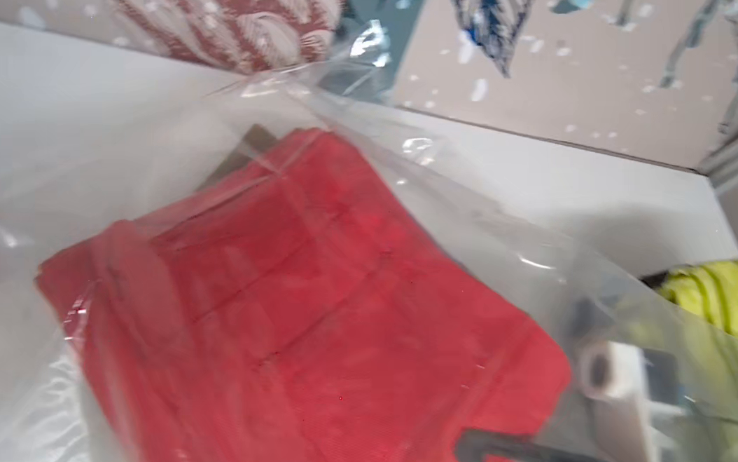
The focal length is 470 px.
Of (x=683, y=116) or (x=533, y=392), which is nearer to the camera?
(x=533, y=392)

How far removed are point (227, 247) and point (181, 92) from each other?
22.5 centimetres

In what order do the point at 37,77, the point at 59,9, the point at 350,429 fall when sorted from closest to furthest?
the point at 350,429, the point at 37,77, the point at 59,9

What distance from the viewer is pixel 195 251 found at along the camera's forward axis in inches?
11.49

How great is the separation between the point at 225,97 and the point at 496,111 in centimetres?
35.9

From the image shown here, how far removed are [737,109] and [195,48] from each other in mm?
755

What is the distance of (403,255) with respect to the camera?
317 millimetres

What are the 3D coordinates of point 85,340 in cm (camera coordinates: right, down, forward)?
(-16.0, 5.8, 25.2)

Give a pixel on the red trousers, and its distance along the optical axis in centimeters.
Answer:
(301, 350), 26.3 centimeters

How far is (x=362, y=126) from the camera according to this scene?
1.752ft

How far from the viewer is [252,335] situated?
0.860ft

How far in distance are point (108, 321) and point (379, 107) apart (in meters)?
0.391

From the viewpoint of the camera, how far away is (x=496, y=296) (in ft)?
0.999

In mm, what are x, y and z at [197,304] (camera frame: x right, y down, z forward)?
(-101, 41, 268)

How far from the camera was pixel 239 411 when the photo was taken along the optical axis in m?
0.237

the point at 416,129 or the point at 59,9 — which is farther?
the point at 416,129

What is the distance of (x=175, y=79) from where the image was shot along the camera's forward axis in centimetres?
46.2

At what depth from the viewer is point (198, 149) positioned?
43.4cm
